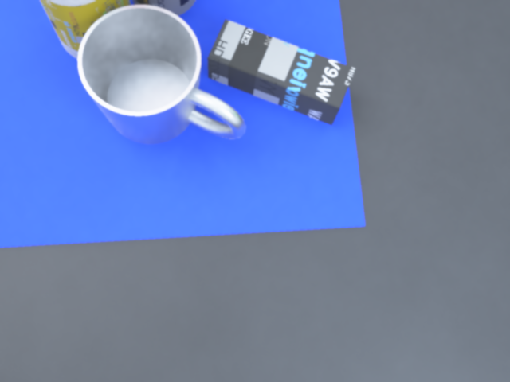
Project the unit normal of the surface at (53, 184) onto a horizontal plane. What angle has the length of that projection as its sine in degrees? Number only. 0
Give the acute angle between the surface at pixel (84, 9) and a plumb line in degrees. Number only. 0
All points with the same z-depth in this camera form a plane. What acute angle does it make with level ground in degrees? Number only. 15
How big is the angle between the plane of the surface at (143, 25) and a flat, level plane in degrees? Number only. 86
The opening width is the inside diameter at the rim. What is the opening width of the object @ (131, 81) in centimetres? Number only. 7
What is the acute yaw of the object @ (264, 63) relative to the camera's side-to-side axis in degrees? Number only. 21
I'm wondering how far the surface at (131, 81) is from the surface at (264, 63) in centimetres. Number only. 10
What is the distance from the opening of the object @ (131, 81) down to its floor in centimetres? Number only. 6
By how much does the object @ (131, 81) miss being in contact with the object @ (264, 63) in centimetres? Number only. 1
